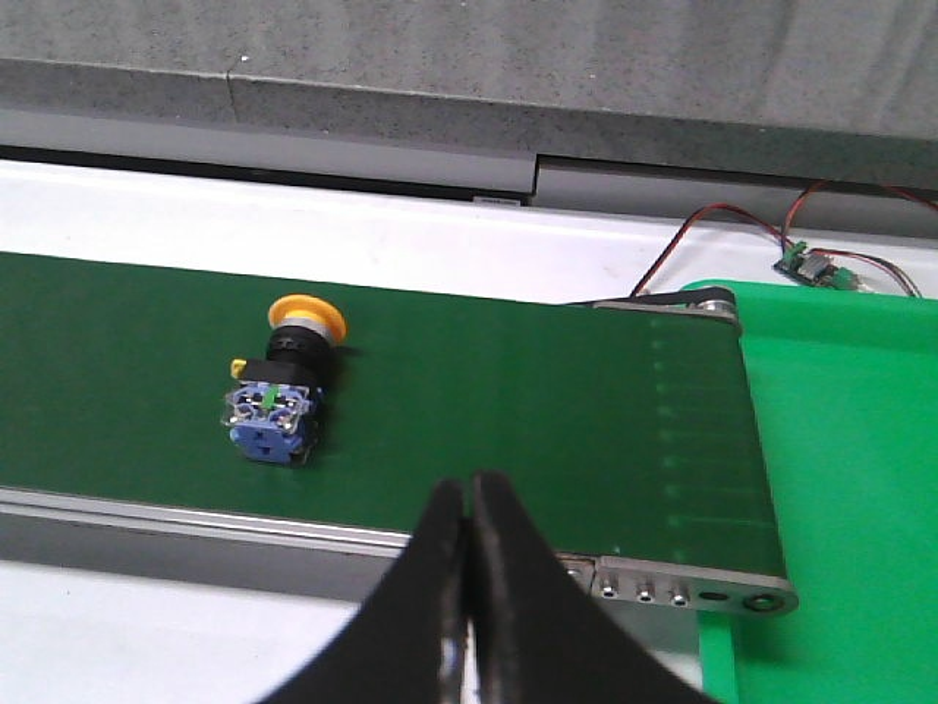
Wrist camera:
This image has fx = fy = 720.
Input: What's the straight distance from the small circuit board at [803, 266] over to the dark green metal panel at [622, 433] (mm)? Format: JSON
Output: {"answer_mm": 267}
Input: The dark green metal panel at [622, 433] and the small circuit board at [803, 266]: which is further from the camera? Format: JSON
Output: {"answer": "small circuit board"}
